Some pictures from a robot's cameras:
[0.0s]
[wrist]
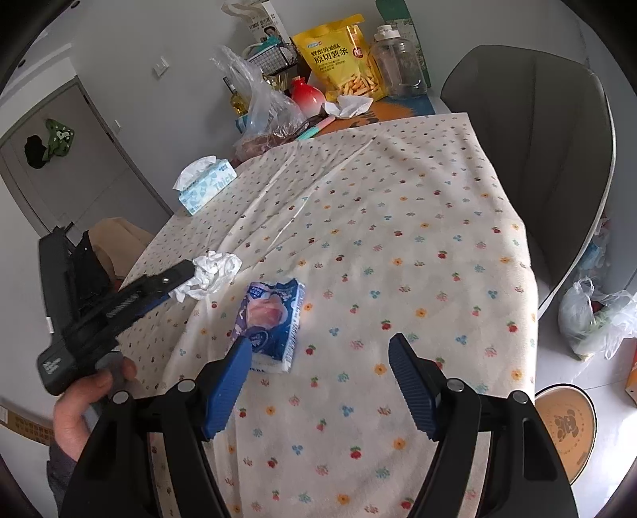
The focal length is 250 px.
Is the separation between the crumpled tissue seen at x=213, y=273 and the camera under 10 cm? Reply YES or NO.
NO
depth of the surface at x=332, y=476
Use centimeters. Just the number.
10.8
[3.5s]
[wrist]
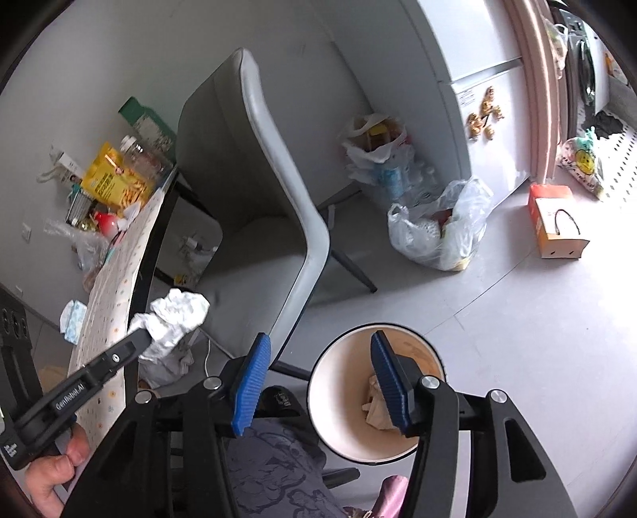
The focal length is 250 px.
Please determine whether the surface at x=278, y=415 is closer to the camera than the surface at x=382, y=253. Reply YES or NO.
YES
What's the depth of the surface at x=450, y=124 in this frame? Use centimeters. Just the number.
53.3
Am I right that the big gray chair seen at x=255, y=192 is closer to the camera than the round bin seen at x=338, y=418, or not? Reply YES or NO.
NO
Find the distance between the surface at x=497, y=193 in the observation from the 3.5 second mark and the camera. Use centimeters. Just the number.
71.8
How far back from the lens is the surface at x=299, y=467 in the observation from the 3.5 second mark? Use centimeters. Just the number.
27.8
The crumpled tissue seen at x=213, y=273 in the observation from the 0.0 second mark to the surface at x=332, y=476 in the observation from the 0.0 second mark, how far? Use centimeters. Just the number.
21.6
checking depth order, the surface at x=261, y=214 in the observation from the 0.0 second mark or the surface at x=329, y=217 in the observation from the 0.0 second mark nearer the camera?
surface at x=329, y=217 in the observation from the 0.0 second mark
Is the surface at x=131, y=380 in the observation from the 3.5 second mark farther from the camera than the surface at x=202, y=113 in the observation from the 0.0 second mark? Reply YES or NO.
NO
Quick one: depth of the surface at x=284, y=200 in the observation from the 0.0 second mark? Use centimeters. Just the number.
33.4
